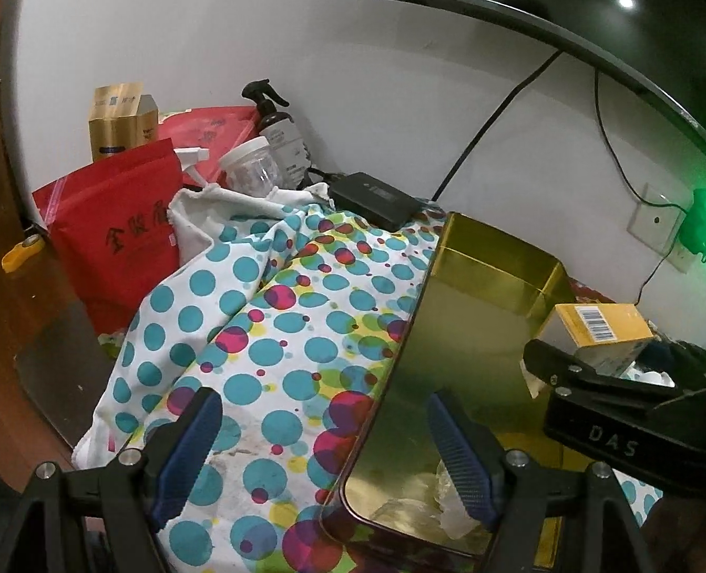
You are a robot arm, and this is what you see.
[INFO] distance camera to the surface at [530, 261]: 347mm
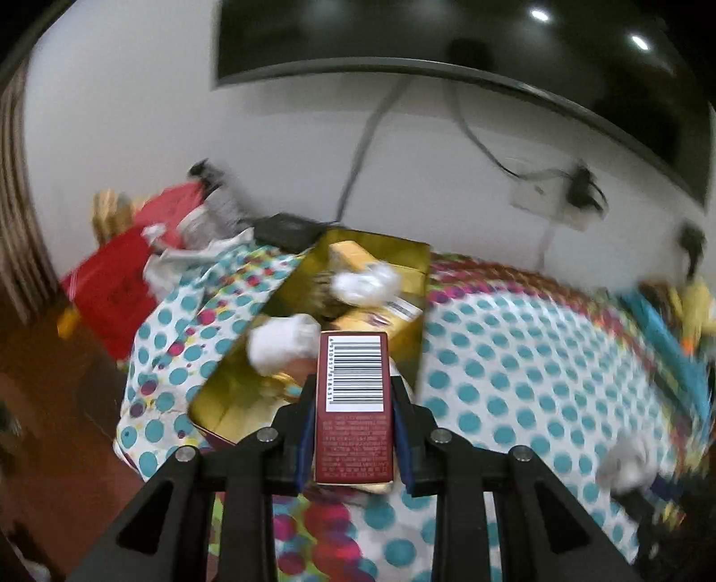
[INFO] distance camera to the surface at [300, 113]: 390mm
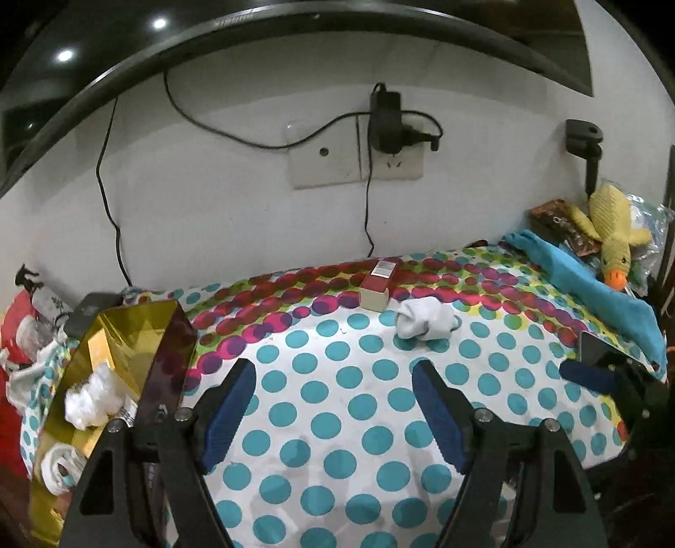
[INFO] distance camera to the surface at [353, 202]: 324mm
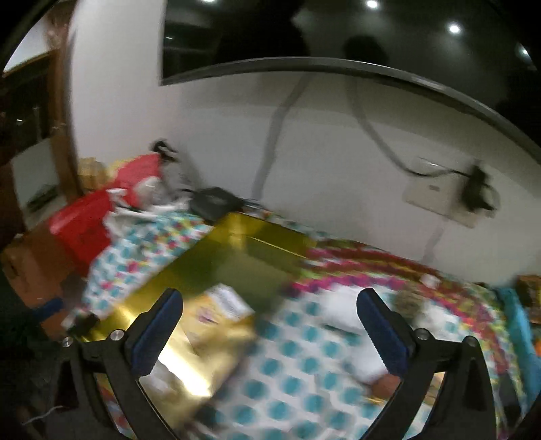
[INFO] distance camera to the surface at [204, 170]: 513mm
